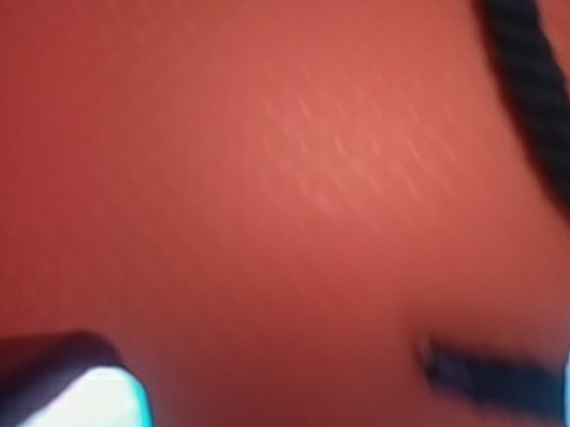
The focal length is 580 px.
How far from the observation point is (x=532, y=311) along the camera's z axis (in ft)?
0.582

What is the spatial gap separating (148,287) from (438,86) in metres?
0.112

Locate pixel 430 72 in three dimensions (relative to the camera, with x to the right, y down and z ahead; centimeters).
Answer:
(4.7, -4.6, 18.3)

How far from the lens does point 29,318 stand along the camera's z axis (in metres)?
0.191

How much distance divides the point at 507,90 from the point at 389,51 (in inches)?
1.60

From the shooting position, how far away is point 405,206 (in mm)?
182

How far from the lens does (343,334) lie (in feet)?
0.600

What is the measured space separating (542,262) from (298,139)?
0.087 metres

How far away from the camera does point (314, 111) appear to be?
186 mm

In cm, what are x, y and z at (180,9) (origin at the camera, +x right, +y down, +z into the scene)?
(-3.5, -6.7, 19.1)

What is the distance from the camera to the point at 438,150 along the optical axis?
18.2 centimetres

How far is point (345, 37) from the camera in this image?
0.609 ft

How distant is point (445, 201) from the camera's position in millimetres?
181

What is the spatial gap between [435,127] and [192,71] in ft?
0.264

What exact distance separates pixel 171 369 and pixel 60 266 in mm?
47

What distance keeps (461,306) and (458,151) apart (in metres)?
0.049

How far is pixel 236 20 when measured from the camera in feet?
0.620

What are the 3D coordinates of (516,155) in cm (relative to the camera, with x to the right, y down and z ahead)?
(7.4, -1.8, 17.9)
